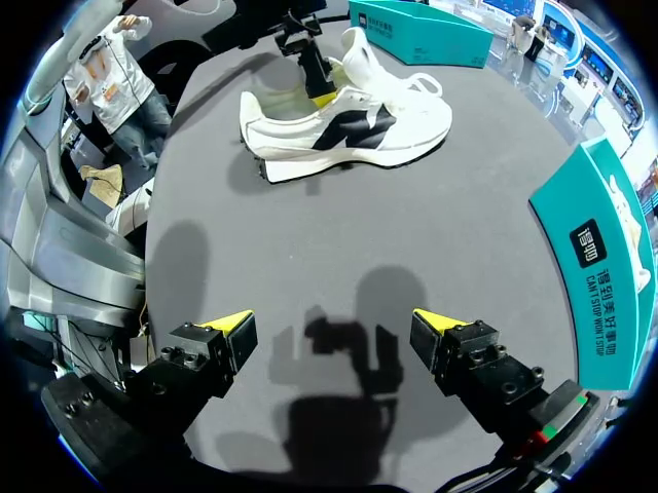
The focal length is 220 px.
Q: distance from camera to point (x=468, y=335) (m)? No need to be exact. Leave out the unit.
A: 0.07
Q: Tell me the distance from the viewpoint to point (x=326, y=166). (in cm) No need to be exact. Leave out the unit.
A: 27
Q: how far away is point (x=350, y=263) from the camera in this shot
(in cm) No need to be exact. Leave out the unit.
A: 23
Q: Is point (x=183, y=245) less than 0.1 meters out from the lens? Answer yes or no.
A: no
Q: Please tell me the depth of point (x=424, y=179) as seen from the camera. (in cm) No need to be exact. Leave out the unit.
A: 26
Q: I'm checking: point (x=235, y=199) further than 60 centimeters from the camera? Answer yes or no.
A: no
